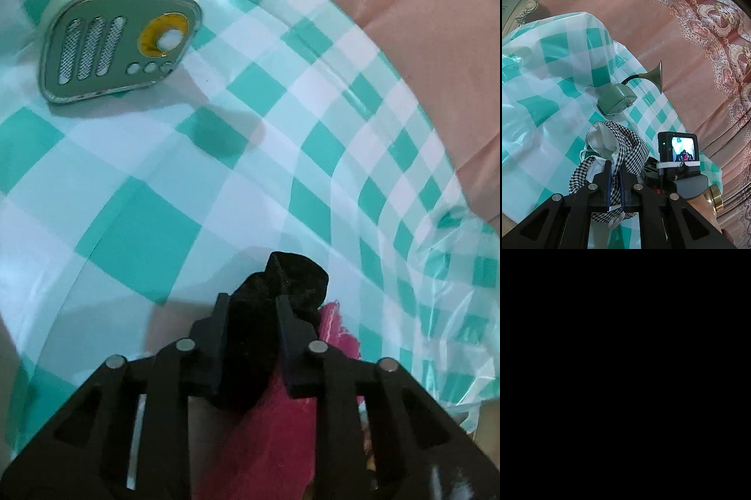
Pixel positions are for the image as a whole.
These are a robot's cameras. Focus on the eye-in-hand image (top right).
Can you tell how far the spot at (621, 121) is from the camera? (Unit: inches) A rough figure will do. About 15 inches from the camera.
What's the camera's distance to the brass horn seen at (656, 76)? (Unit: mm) Somewhere near 272 millimeters.
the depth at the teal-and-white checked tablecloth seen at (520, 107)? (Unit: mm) Close to 104 millimeters.
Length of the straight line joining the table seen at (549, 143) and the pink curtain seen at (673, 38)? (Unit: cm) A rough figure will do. It's about 60 centimeters.
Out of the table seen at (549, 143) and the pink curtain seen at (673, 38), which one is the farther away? The pink curtain.
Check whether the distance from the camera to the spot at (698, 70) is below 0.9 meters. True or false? true
